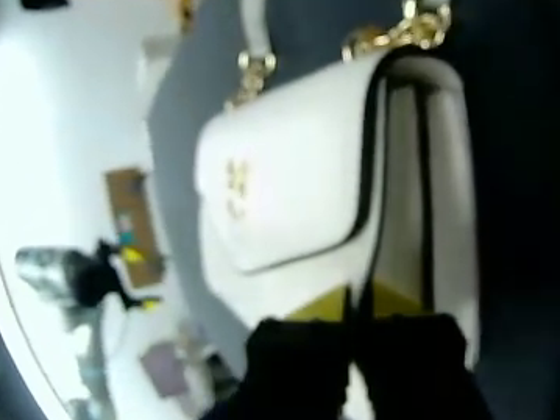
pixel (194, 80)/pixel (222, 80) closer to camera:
pixel (222, 80)
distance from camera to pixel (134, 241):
2246 millimetres
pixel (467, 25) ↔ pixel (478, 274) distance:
97 millimetres
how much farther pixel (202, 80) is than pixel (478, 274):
291 millimetres
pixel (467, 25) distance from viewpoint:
95 millimetres
